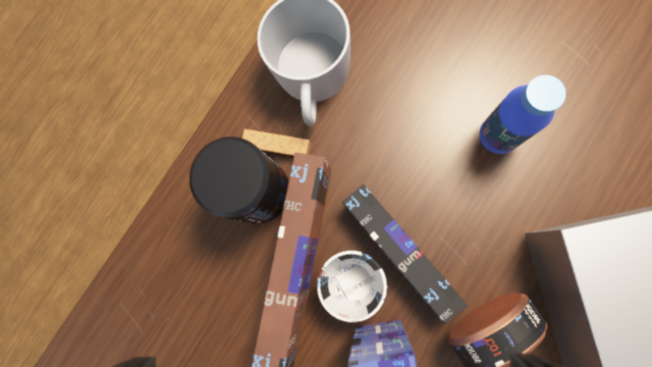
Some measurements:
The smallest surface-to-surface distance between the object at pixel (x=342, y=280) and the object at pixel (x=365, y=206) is 14 mm.
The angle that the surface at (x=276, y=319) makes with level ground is 0°.
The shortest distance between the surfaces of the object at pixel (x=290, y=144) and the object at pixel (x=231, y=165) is 9 mm.
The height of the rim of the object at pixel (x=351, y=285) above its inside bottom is 48 mm.
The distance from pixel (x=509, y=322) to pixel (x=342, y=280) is 170 mm.
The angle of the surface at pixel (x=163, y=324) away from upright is 90°.
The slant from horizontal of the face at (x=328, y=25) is 86°.
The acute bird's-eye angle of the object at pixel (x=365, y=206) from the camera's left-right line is 50°.
